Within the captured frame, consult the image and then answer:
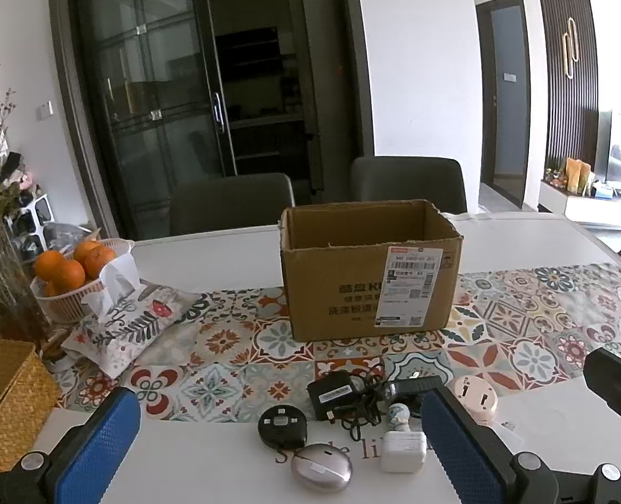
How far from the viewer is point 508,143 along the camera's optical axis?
3.352m

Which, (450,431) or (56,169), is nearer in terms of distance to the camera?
(450,431)

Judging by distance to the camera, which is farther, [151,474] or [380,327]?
[380,327]

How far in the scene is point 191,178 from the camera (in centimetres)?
176.9

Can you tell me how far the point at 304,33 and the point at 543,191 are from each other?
7.388 feet

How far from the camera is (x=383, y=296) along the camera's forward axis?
44.0 cm

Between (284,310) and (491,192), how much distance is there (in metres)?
3.531

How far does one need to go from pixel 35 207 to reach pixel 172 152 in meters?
0.897

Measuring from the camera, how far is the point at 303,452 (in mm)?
297

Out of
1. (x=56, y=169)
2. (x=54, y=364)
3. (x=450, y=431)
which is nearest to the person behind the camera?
(x=450, y=431)

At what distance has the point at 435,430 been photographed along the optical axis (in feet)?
0.311

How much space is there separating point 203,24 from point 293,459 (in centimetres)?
181.0

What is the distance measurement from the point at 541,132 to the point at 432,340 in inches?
113.95

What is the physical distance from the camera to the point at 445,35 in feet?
4.418

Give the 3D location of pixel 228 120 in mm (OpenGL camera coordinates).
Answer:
(-438, 749, -1776)

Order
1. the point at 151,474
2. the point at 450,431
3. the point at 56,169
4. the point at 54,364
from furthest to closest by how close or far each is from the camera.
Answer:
the point at 56,169, the point at 54,364, the point at 151,474, the point at 450,431

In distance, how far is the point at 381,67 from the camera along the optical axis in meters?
1.432

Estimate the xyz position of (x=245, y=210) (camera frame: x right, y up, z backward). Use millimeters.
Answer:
(-178, 115, -924)

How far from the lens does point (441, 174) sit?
39.99 inches

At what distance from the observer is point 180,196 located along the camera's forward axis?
934 millimetres

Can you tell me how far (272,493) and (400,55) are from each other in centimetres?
170.4

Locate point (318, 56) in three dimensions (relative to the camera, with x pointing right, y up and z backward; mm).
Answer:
(62, 1044, -1602)
